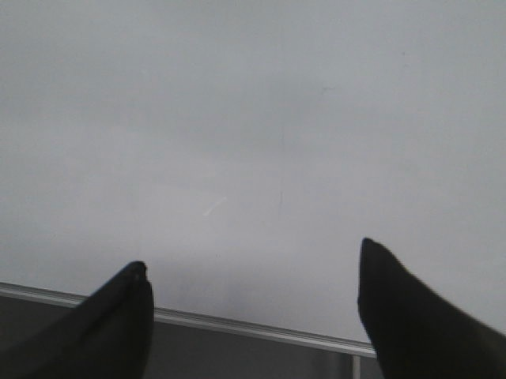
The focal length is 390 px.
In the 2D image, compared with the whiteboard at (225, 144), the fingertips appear lower.
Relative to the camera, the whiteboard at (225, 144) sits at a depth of 30 centimeters.
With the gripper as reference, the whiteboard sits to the left.
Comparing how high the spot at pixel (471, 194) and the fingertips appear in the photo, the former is higher.
